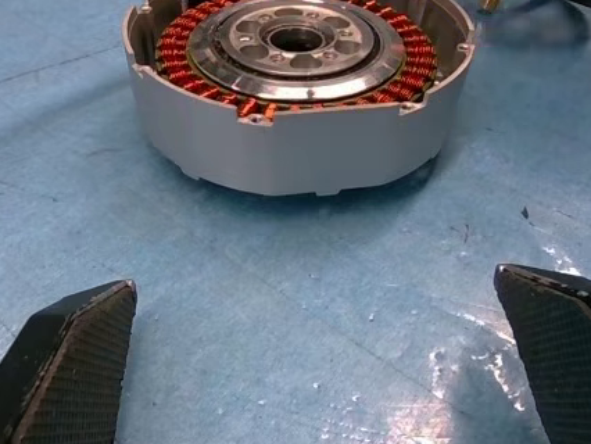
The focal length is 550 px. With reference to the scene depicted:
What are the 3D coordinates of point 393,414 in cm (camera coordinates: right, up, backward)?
(1.8, -3.6, -10.3)

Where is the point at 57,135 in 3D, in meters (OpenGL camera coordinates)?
(-0.069, 0.025, -0.155)

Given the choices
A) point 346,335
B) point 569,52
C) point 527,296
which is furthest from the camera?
point 569,52

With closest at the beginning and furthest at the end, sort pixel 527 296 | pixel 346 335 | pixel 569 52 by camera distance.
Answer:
pixel 527 296 → pixel 346 335 → pixel 569 52

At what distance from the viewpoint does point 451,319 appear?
0.389 feet

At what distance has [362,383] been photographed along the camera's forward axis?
107 mm

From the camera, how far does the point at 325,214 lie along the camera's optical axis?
0.454 ft

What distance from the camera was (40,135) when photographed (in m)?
0.15

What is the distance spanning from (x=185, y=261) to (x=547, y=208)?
0.09 m

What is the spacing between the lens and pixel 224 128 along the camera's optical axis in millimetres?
118

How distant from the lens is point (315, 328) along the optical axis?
0.376 feet

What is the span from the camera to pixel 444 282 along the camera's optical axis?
126mm

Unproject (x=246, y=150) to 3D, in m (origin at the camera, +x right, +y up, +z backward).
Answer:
(-0.011, 0.016, -0.121)

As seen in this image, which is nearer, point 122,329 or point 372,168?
point 122,329

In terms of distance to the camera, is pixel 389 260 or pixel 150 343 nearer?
pixel 150 343

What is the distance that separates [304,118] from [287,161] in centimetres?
1.2

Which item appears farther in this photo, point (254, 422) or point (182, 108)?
point (182, 108)

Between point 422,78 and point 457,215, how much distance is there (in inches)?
1.42

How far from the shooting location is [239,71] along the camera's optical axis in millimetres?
136

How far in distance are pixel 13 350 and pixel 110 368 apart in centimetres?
2.1

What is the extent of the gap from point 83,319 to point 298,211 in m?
0.07

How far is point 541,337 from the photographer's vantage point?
0.09 meters
